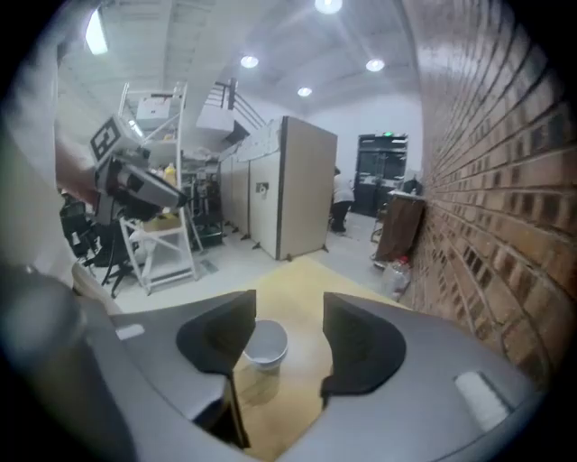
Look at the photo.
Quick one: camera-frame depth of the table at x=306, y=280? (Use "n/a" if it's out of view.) approx. 0.47 metres
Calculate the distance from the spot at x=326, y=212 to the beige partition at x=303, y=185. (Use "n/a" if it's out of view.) approx. 0.64 metres
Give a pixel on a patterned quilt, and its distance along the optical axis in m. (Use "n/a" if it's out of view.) n/a
